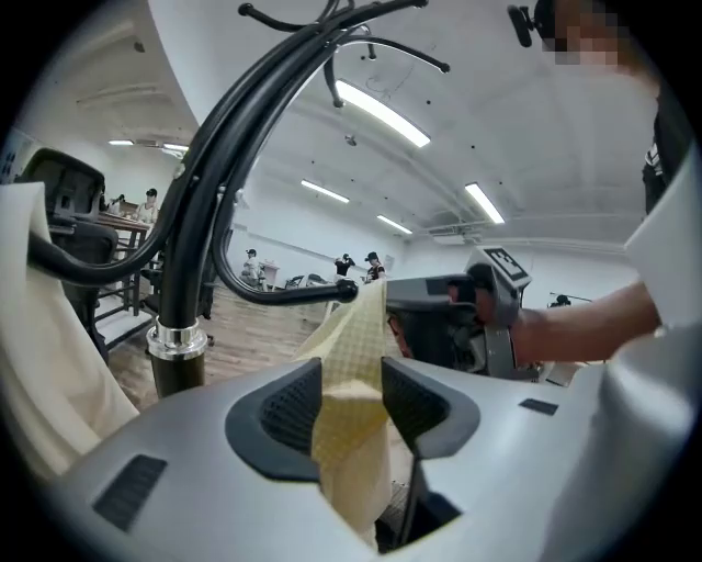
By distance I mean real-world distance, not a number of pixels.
I'd like to know the distance between the spot at pixel column 219, row 358 and the spot at pixel column 414, row 200.

479 centimetres

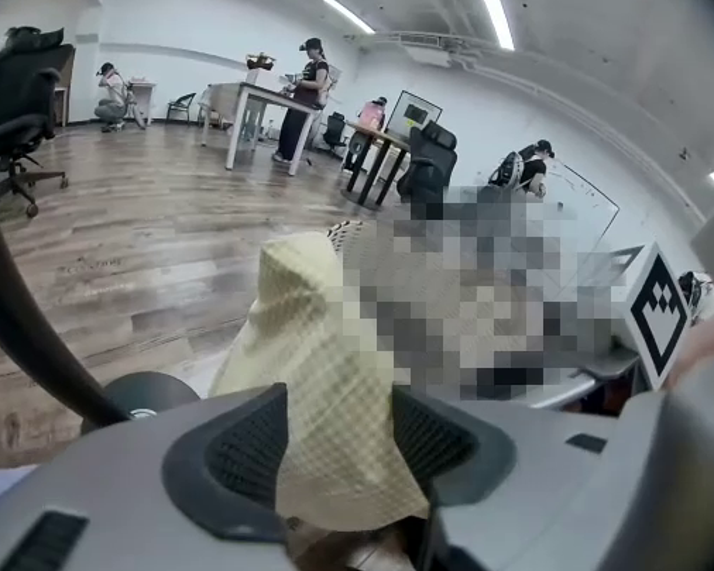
I'd like to know the distance between the spot at pixel column 201, row 308 and the spot at pixel column 256, row 93.

179 centimetres

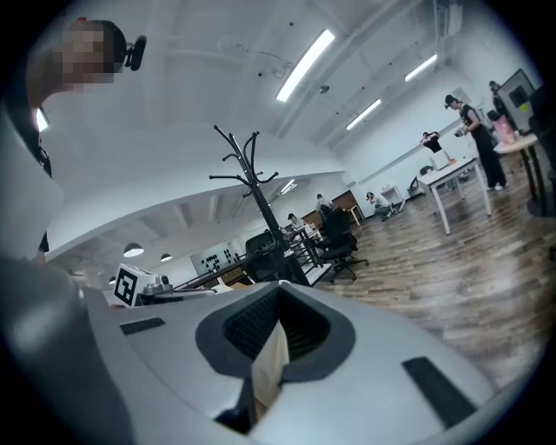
I'd like to know the distance between the spot at pixel column 191, row 123 and the spot at pixel column 233, row 181.

164 centimetres

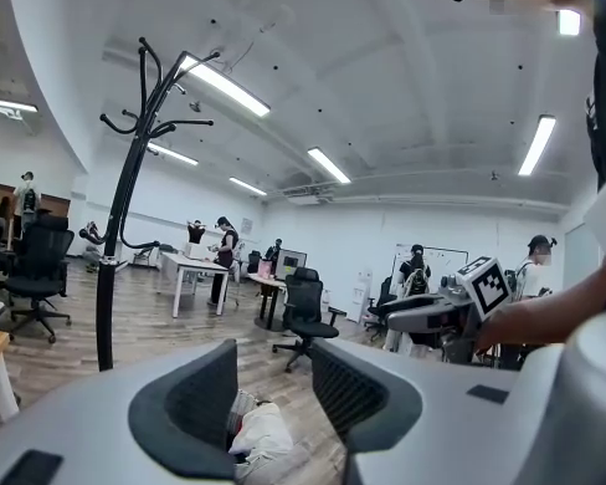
I'd like to know the distance between the spot at pixel column 121, row 175 and the spot at pixel column 410, row 153.

456 centimetres

